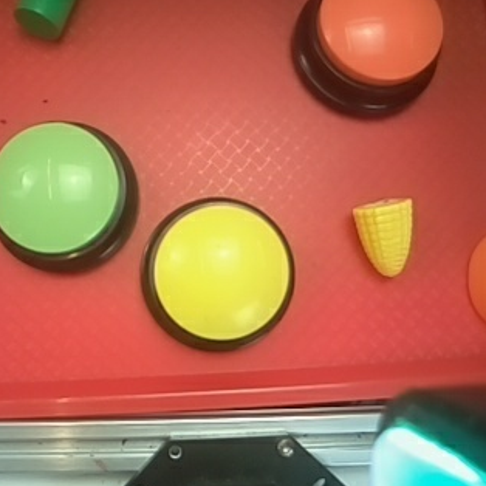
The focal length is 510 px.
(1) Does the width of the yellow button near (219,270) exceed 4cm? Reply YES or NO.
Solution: YES
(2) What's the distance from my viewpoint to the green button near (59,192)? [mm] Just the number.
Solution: 283
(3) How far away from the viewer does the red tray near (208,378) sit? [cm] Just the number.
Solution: 30.4
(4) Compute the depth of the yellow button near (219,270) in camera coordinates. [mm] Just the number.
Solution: 278
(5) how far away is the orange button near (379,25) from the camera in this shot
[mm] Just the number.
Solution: 283
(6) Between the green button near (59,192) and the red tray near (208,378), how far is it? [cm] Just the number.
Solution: 13.7
